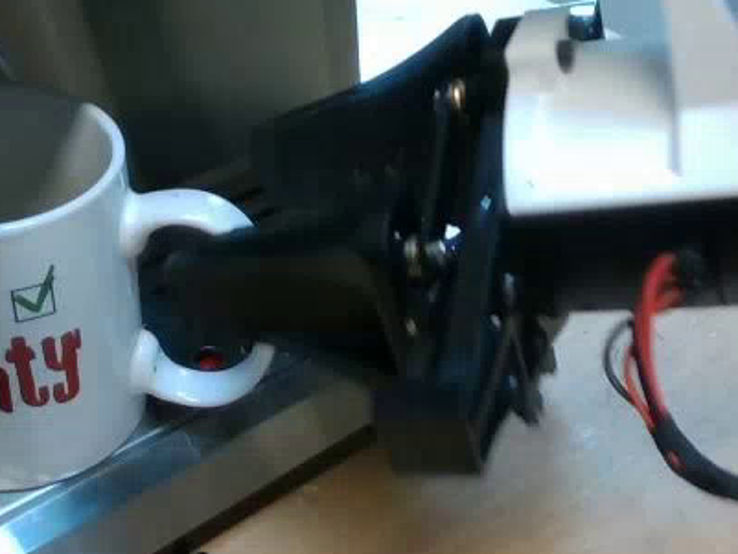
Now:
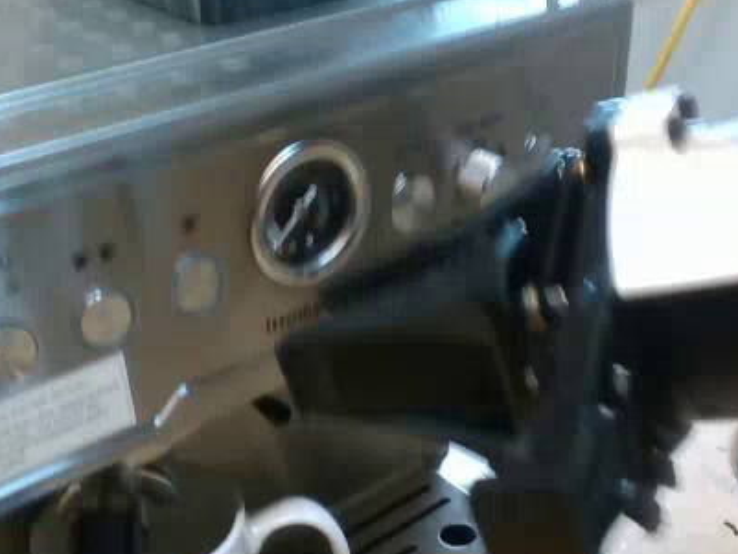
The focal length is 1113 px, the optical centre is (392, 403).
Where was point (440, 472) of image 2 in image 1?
hidden
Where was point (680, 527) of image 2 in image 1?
hidden
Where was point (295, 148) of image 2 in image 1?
out of view
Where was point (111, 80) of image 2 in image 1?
out of view
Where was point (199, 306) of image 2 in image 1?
out of view
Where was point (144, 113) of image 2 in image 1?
out of view
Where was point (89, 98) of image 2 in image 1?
out of view
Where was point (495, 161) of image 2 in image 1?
out of view
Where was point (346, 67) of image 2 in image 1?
out of view
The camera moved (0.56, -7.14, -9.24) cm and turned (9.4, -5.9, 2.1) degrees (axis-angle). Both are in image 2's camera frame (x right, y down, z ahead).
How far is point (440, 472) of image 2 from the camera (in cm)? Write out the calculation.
Match in image 1: hidden, so can't triangulate
Depth ~ 60.6 cm
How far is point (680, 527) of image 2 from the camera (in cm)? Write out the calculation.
Match in image 1: hidden, so can't triangulate
Depth ~ 65.6 cm
